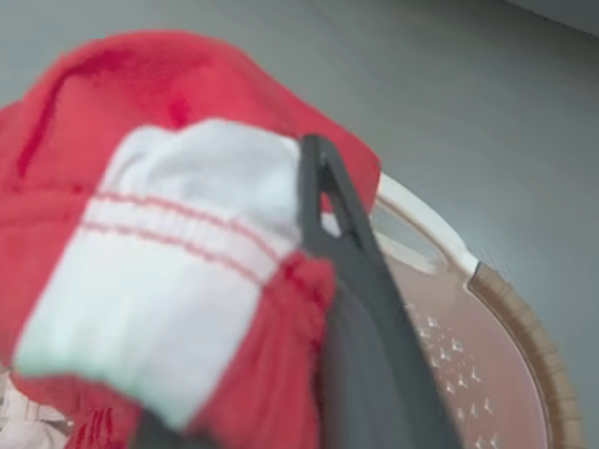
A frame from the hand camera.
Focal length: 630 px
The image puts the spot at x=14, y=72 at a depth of 45 centimeters.
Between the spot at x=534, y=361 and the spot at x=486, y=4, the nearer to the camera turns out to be the spot at x=534, y=361.
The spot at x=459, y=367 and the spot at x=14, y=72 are 37 centimeters apart.
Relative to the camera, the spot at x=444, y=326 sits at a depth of 26 centimeters.
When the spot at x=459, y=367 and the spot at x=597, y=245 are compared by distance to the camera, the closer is the spot at x=459, y=367.
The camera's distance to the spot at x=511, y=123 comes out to 44 centimeters.
